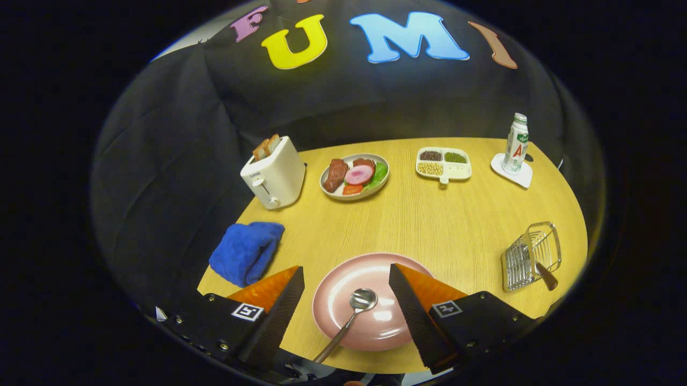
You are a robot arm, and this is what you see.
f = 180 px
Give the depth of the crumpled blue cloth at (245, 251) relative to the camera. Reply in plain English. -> About 30.4 centimetres from the camera.
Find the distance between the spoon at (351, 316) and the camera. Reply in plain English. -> 22.1 centimetres or so.
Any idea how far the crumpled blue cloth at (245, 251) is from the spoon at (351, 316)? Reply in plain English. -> About 24.8 centimetres, straight-line.
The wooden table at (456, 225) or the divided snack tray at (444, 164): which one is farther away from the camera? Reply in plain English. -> It's the divided snack tray.
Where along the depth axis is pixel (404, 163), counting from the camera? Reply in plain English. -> Around 51.2 centimetres.
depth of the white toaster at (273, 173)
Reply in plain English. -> Maybe 41.4 centimetres.
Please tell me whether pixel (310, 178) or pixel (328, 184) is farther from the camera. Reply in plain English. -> Pixel (310, 178) is more distant.
